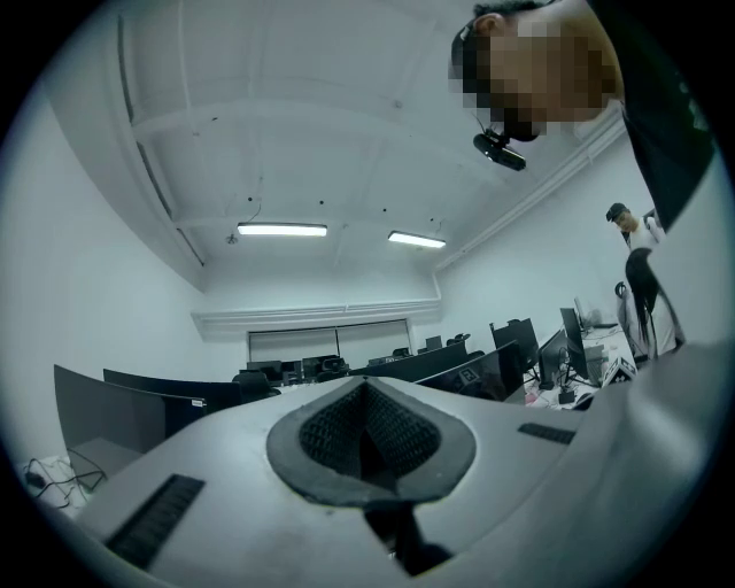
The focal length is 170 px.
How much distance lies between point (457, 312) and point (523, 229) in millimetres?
2346

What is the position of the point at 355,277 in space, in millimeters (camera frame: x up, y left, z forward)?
(349, 238, 3820)

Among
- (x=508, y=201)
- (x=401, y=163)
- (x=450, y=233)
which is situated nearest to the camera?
(x=401, y=163)

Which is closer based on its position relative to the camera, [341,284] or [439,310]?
[341,284]

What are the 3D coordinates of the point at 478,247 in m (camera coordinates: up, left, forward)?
(1.016, -2.497, 3.400)

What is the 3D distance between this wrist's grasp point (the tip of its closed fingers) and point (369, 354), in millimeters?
3959

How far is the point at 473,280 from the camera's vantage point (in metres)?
3.535

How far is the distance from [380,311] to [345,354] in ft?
3.994

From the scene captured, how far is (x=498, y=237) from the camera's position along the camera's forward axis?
2.946 m

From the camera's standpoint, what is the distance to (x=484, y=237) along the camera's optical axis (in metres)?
3.042

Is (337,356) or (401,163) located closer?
(401,163)

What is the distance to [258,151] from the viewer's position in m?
1.534

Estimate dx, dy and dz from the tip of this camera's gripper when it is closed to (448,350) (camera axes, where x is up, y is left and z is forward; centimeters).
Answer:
(-23.8, -40.5, 68.9)

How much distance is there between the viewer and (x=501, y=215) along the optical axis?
8.718 feet

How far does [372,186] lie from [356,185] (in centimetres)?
24.9

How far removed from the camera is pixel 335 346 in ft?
11.970

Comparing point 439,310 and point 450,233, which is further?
point 439,310

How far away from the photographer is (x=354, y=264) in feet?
12.777

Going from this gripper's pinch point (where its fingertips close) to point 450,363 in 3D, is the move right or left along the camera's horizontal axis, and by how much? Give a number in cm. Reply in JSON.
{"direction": "right", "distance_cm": 41.5}

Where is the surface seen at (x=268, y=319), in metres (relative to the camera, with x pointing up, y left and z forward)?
(-0.489, 1.781, 2.889)

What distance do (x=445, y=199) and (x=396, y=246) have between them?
4.687 ft

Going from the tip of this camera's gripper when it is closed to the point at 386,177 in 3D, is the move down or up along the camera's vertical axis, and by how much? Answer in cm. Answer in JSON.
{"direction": "up", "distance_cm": 176.7}

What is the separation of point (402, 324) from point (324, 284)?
87.60 inches

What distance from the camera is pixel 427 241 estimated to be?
293.7cm

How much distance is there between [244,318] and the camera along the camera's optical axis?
2.690 m

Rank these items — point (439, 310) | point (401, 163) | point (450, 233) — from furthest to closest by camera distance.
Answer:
point (439, 310)
point (450, 233)
point (401, 163)

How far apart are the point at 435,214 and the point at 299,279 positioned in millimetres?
3051
